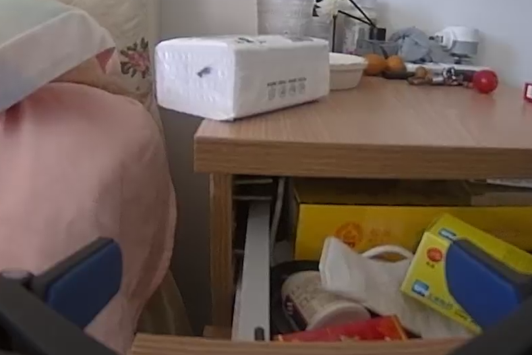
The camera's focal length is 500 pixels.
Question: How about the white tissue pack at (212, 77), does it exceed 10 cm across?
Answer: no

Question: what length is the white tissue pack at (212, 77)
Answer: Maybe 15.3 cm.

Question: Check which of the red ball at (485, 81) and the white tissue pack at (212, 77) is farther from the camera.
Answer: It's the red ball.

